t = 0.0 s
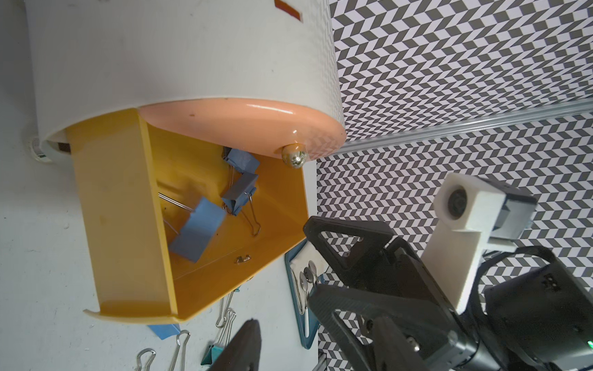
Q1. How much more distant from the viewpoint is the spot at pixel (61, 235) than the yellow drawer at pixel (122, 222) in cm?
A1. About 8.3 centimetres further away.

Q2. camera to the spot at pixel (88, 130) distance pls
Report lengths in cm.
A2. The camera is 14.5 centimetres from the spot at pixel (88, 130).

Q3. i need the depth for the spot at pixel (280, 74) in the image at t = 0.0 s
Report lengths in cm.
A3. 13.9 centimetres or so.

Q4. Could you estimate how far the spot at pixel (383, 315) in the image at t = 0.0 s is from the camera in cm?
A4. Somewhere near 13.0 centimetres.

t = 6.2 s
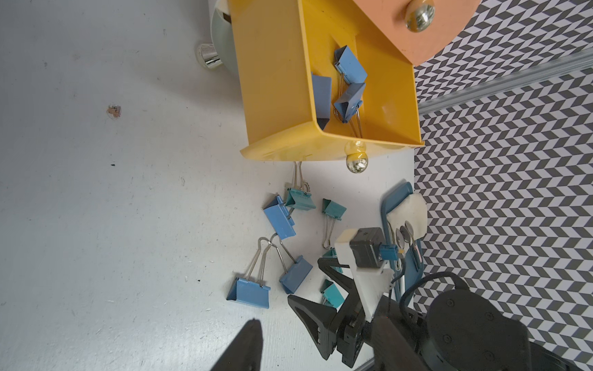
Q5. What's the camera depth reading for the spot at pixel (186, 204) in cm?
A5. Depth: 24.9 centimetres.

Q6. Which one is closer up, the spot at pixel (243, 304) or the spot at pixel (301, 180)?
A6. The spot at pixel (243, 304).

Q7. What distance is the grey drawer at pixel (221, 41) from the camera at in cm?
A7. I'd say 21.0 centimetres.

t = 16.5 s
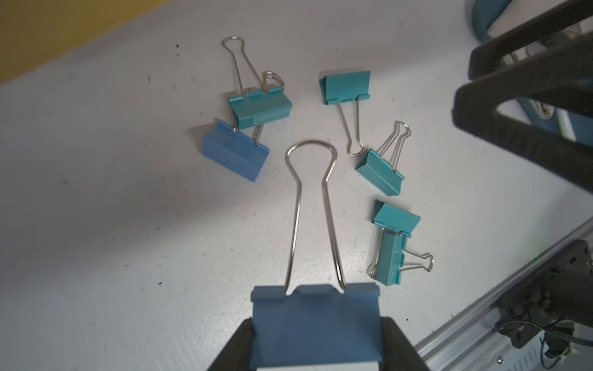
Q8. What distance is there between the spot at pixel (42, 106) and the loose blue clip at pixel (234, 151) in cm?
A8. It's about 14.6 centimetres.

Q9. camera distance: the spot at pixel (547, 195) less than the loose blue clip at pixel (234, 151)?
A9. No.

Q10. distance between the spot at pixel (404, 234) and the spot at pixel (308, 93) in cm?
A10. I get 17.5 centimetres.

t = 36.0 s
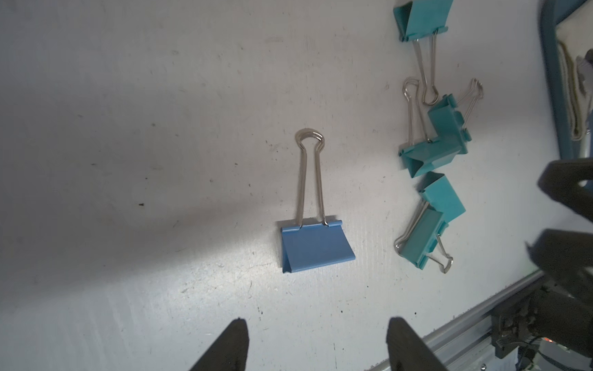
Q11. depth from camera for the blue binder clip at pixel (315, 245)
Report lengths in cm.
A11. Roughly 17.1 centimetres from the viewpoint.

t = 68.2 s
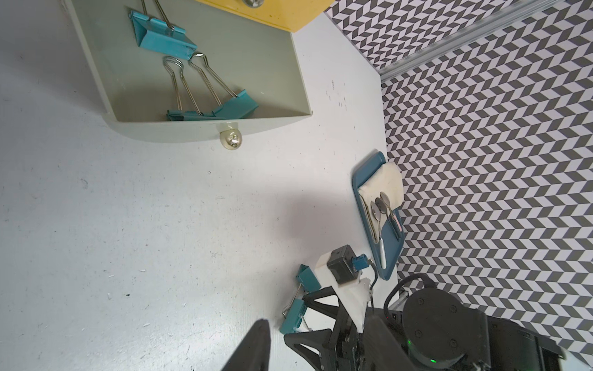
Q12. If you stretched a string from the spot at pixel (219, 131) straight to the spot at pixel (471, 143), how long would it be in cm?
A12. roughly 74.8 centimetres

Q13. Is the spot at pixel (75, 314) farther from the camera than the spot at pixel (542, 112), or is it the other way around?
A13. It's the spot at pixel (542, 112).

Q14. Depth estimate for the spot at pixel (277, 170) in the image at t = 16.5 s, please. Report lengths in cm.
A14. Approximately 23.0 centimetres.

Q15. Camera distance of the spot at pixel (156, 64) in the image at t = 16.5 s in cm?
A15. That's 20.8 centimetres.

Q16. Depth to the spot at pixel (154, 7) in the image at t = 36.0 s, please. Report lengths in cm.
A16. About 13.5 centimetres.

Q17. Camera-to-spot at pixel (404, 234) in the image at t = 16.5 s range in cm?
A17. 24.7 centimetres.

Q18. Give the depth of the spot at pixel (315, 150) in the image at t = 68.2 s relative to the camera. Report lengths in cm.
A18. Roughly 47.9 centimetres from the viewpoint.

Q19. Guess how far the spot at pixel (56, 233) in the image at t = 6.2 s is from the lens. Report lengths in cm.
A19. 18.1 centimetres or so.

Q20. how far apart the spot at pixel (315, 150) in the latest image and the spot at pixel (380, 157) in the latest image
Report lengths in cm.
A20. Somewhere around 30.9 centimetres.

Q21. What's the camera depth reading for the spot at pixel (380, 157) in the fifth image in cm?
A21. The spot at pixel (380, 157) in the fifth image sits about 69.8 centimetres away.

